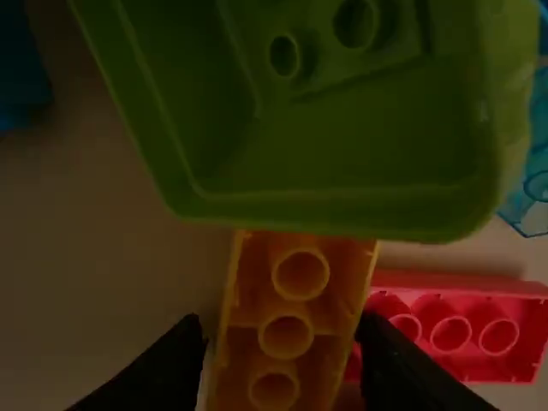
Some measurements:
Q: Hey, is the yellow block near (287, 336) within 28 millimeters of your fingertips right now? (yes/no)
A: yes
